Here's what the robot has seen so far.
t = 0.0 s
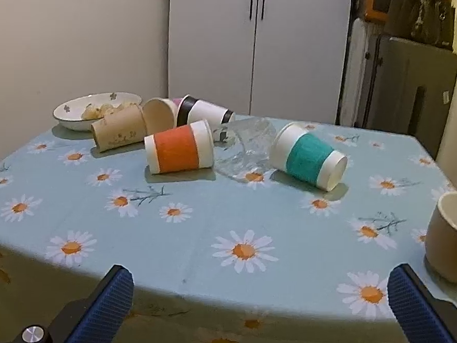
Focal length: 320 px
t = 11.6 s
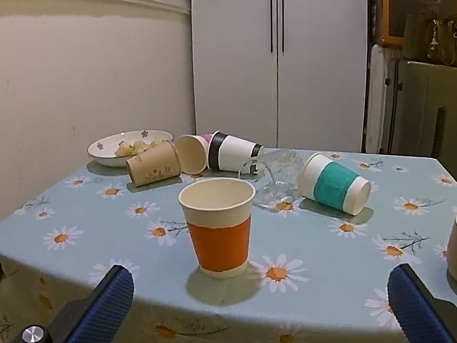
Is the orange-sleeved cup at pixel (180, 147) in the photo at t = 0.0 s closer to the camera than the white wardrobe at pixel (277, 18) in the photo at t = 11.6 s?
Yes.
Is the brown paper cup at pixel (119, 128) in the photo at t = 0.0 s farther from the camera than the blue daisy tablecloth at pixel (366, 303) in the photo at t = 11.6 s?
Yes.
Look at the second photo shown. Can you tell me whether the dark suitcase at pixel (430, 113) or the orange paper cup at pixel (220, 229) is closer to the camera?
The orange paper cup.
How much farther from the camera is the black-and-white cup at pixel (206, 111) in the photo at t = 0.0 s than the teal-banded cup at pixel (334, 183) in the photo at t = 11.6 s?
3.7 in.
